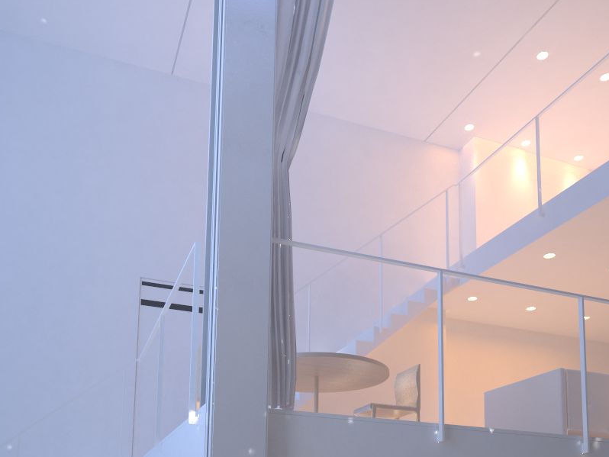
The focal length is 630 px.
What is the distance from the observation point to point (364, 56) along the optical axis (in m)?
4.12

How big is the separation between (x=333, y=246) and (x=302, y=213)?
278mm

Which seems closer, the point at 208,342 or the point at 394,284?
the point at 208,342

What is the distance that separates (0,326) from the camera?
323 cm

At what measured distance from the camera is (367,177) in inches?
177

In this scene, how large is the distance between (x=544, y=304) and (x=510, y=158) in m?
1.10

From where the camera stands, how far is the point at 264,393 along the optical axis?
5.32ft

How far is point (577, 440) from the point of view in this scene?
6.63 feet

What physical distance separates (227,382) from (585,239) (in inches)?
96.8

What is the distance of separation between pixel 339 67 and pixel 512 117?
4.01 feet

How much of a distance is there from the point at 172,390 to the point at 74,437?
587mm

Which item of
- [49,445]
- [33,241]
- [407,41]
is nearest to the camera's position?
[49,445]

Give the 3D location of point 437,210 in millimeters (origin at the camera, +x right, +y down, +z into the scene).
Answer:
(904, -93, 4614)

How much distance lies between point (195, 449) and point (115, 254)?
2148 millimetres

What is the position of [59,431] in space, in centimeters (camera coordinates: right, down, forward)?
(-127, 100, 310)

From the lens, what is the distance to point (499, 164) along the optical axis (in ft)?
15.6

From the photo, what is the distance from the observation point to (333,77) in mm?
4266

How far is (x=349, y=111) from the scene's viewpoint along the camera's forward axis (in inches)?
179

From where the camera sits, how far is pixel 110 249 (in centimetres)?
364

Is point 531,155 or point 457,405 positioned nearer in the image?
point 457,405

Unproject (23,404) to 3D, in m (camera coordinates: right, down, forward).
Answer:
(-1.45, 0.86, 3.09)

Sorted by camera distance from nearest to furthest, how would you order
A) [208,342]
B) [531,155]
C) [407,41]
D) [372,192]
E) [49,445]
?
1. [208,342]
2. [49,445]
3. [407,41]
4. [372,192]
5. [531,155]
